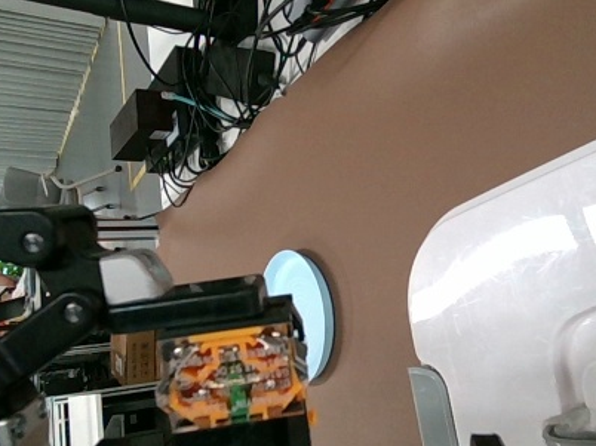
Operator: Estimate depth: the surface at <435, 424>.
Robot: Around 335 mm
Operator: Looking at this photo, what's the depth of the surface at <269, 366>?
Robot: Around 154 mm
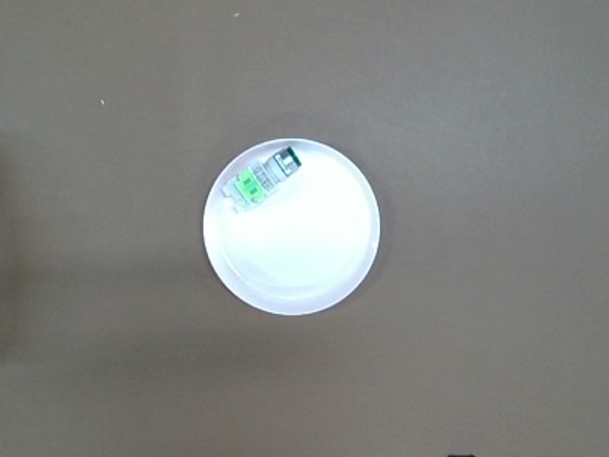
Operator: Estimate depth: the surface at <333, 154>.
Robot: Around 605 mm
Operator: Looking at this photo, what's the depth of the surface at <443, 180>?
Robot: Around 617 mm
